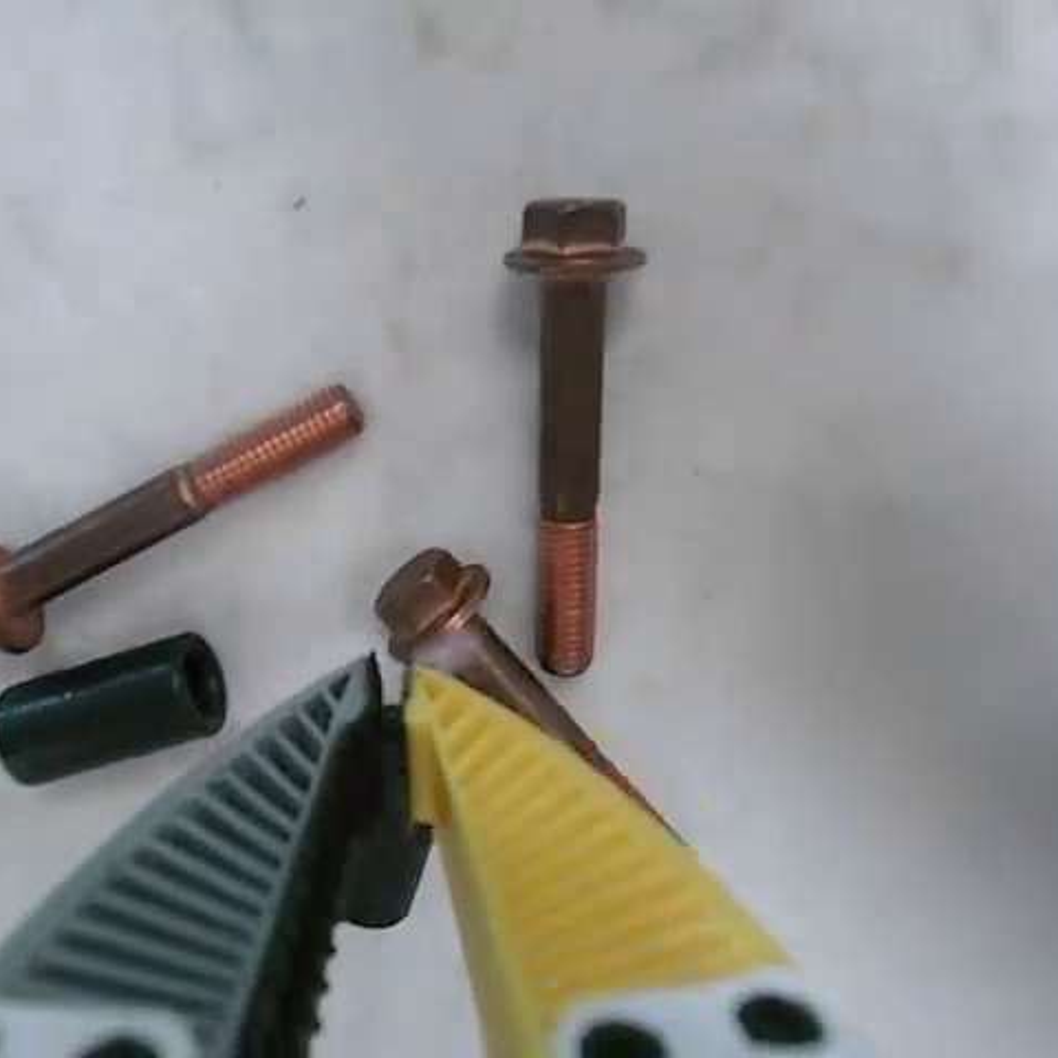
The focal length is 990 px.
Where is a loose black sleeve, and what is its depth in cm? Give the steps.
Location: (111, 708)
Opposite edges: (94, 661), (123, 758)
Apparent span = sqrt((123 - 94)**2 + (758 - 661)**2) = 101 px
Real span ~ 1.8 cm
Distance = focal length * real span / apparent span = 990 * 1.8 / 101 = 17.6 cm
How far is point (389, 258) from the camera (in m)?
0.164
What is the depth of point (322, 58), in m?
0.158
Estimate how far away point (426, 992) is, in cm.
19.4
